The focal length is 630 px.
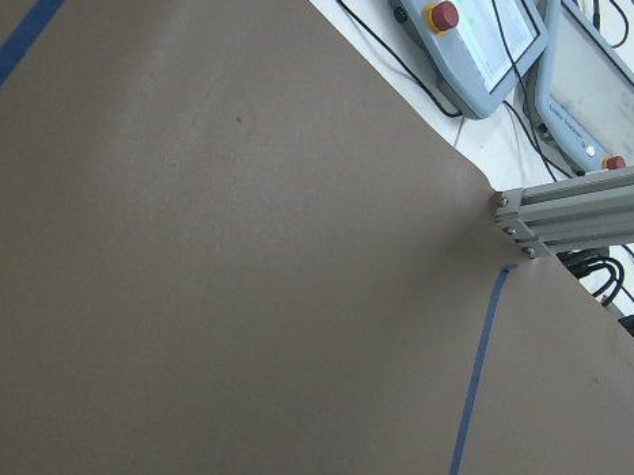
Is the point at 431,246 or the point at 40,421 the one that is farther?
the point at 431,246

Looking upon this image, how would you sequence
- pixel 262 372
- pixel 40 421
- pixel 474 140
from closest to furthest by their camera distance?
1. pixel 40 421
2. pixel 262 372
3. pixel 474 140

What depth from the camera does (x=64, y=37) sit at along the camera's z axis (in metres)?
0.321

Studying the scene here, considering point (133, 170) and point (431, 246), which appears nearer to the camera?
point (133, 170)

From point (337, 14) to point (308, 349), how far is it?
36.1cm

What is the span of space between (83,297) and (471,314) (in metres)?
0.319

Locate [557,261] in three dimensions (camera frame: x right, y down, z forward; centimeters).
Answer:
(23.1, 2.3, 61.4)

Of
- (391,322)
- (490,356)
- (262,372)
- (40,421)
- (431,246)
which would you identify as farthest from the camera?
(490,356)

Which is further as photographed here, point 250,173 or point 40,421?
point 250,173

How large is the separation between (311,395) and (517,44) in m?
0.559

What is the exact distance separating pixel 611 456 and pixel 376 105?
1.426 ft

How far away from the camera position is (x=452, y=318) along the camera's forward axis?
1.638 feet

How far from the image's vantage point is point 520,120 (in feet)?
2.656

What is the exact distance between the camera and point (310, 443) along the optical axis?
390 millimetres

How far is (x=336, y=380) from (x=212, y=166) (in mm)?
159

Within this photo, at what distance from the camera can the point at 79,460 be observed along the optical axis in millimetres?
298

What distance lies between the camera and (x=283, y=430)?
0.377m

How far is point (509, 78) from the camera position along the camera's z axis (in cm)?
74.7

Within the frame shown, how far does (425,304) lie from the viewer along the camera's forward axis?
480mm

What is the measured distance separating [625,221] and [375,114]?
209 mm

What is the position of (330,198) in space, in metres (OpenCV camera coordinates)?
(0.009, -0.026, 0.430)

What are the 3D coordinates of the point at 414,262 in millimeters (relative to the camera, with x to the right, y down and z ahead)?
(74, 19, 478)

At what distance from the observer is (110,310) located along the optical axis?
318 millimetres
